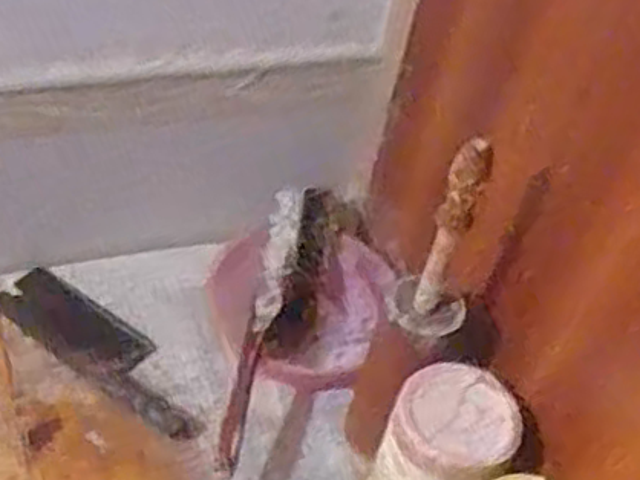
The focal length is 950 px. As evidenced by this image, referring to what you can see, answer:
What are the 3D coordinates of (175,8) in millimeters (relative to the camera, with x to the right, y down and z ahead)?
(-140, -222, 927)

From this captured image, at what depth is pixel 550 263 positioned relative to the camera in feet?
2.769

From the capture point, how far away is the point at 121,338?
1077 mm

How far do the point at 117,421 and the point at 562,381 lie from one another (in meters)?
0.460

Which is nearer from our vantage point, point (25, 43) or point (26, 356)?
point (25, 43)

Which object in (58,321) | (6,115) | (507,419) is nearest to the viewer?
(507,419)

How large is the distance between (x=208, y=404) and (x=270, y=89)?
35.1 cm

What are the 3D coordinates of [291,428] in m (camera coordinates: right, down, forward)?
(-0.030, 0.203, 1.004)

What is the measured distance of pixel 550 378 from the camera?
0.876 metres

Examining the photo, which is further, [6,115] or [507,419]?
[6,115]

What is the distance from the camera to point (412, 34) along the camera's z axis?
1.012m

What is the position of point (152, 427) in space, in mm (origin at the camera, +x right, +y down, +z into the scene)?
(-179, 200, 991)

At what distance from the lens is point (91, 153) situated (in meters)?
1.039

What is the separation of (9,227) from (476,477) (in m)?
0.596

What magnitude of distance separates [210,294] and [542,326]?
0.419 metres

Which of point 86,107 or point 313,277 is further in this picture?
point 313,277

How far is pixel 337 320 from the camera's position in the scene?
3.658ft

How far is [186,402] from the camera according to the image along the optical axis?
3.375ft

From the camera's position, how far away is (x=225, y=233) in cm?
118.1

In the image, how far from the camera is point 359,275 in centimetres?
113.7

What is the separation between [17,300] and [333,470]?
0.422 meters

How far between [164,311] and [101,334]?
81mm

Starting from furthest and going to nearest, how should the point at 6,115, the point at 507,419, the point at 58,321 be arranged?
1. the point at 58,321
2. the point at 6,115
3. the point at 507,419
